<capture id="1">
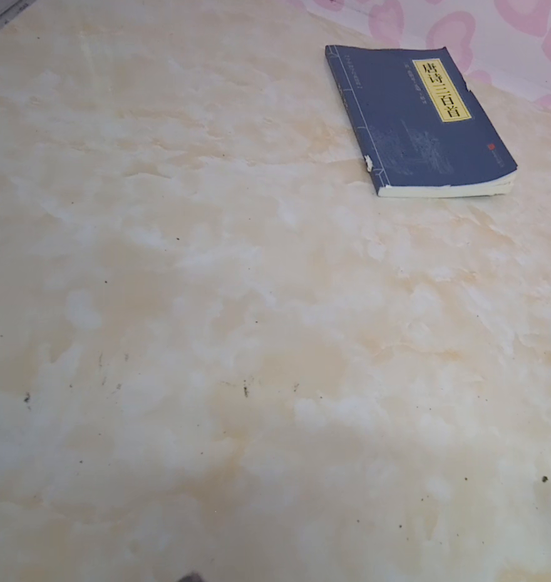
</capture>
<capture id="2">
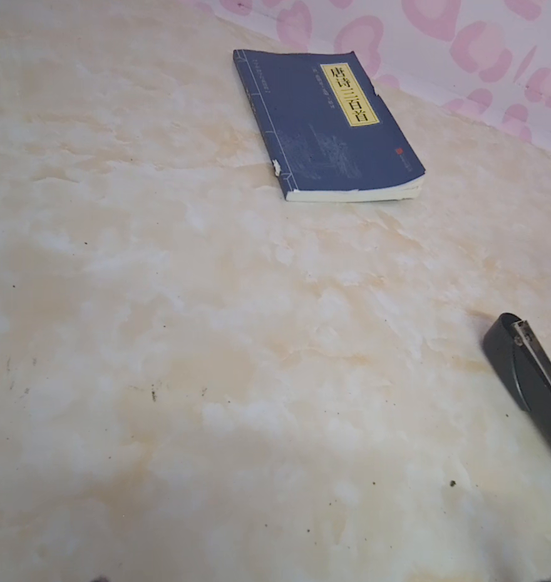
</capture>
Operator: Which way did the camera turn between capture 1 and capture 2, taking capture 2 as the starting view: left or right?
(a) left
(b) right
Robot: (a) left
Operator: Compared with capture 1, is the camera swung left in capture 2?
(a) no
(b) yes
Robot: (a) no
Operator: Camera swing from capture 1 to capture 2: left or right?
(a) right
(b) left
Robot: (a) right
